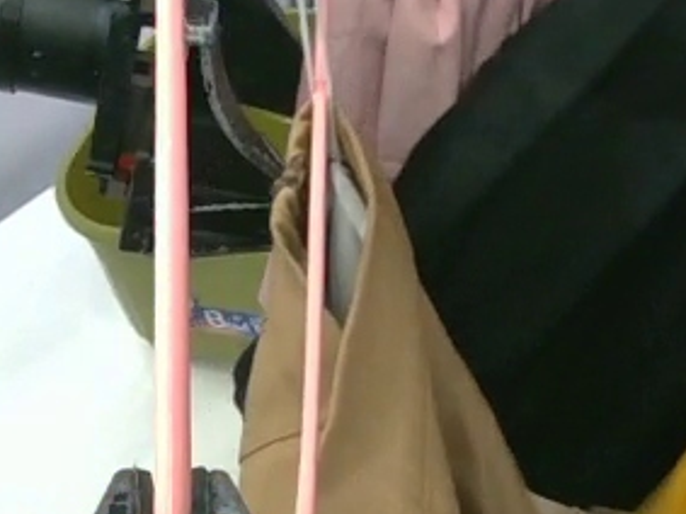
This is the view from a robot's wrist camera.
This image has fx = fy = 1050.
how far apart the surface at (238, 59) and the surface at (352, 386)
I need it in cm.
Roughly 21.1 cm in a straight line.
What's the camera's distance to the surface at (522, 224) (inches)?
16.5 in from the camera.
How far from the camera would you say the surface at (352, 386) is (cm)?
Roughly 28.2 cm from the viewpoint.
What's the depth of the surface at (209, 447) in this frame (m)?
0.767 m, roughly.
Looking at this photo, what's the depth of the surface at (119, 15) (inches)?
About 14.0 in.
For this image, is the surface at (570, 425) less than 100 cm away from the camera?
Yes.
